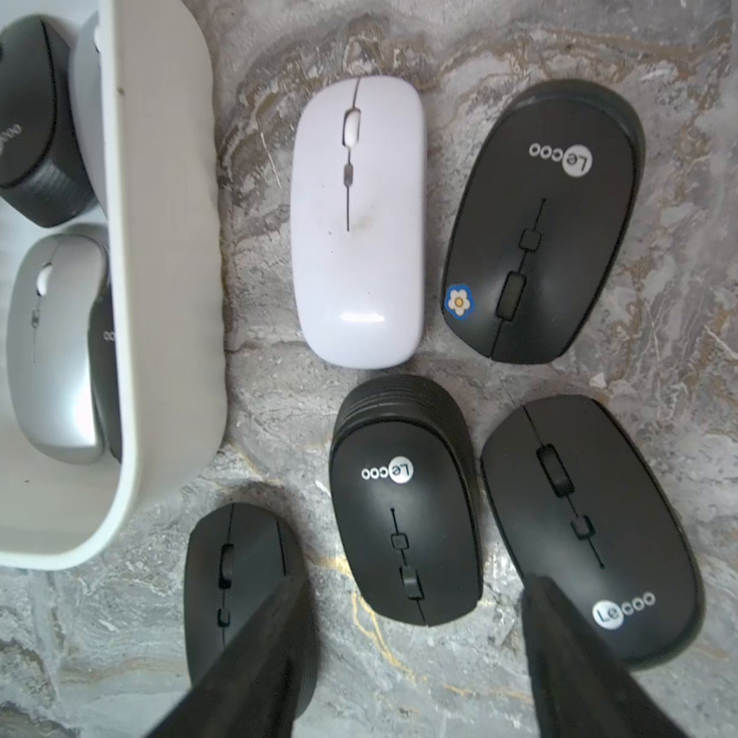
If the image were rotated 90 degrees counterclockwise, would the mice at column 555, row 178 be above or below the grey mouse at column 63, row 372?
above
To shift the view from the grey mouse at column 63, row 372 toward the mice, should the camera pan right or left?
right
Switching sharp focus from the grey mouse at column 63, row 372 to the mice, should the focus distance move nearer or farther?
nearer
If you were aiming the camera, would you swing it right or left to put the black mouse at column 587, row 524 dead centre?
right
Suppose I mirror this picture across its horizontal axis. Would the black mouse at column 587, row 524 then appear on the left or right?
right
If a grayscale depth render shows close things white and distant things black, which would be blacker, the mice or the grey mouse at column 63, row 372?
the grey mouse
